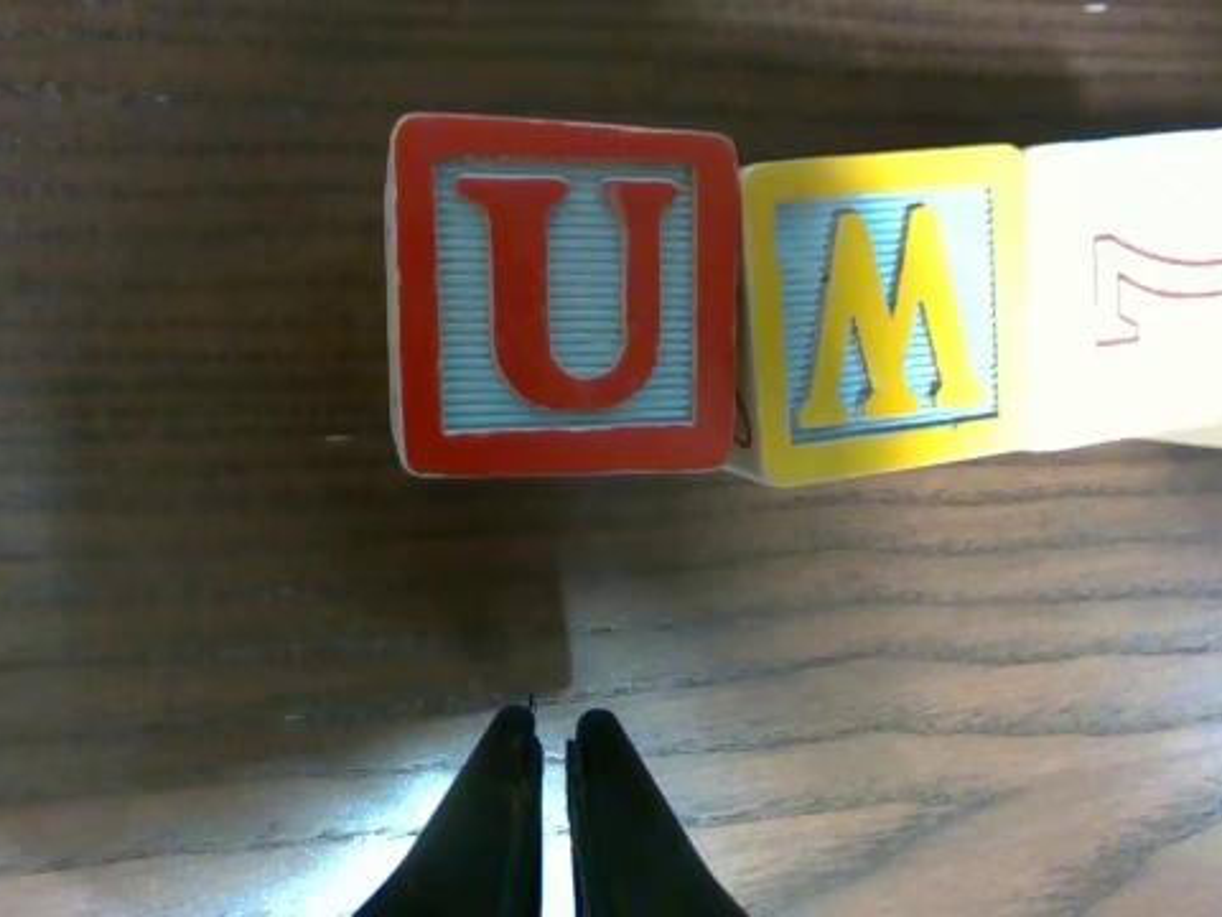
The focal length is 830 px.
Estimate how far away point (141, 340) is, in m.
0.092
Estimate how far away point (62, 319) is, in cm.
9.0
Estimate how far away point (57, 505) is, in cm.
9.3
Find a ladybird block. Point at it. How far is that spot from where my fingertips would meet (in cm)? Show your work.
Where the fingertips would meet: pixel (549, 752), depth ~ 9.5 cm
Ladybird block: pixel (558, 220), depth ~ 7.2 cm
Forward = object depth - fingertip depth = 7.2 - 9.5 = -2.3 cm
Right of the fingertips ~ 0.1 cm
Down from the fingertips ~ -5.4 cm
Distance = sqrt(forward**2 + right**2 + down**2) = sqrt((-2.3)**2 + 0.1**2 + (-5.4)**2) = 5.9 cm
